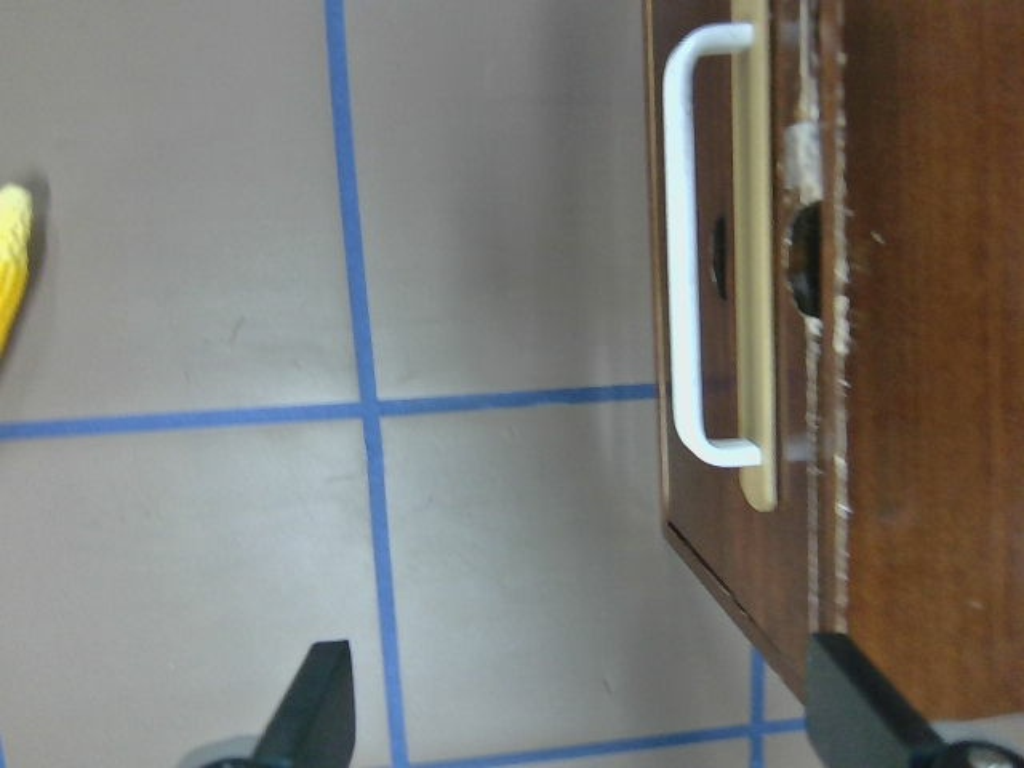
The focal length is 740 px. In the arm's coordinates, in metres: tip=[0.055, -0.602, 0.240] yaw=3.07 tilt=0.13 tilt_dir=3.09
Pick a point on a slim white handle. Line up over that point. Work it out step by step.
Slim white handle: at (688, 256)
Spot straight below the gripper: (486, 445)
Gap right in the picture ≈ 0.075 m
Gap up in the picture ≈ 0.093 m
Picture right, in the arm's axes = (cos(yaw), sin(yaw)) = (cos(3.07), sin(3.07)) = (-0.997, 0.072)
Picture up, in the arm's axes = (-sin(yaw), cos(yaw)) = (-0.072, -0.997)
Move = gap right * picture right + gap up * picture up = 0.075 * (-0.997, 0.072) + 0.093 * (-0.072, -0.997) = (-0.081, -0.087) m
Goal = tip + move = (0.055, -0.602) + (-0.081, -0.087) = (-0.026, -0.689) m
Distance to move = sqrt((-0.081)^2 + (-0.087)^2) = 0.119 m
Lined up already (within 0.02 m)? 0.119 >= 0.02, so no
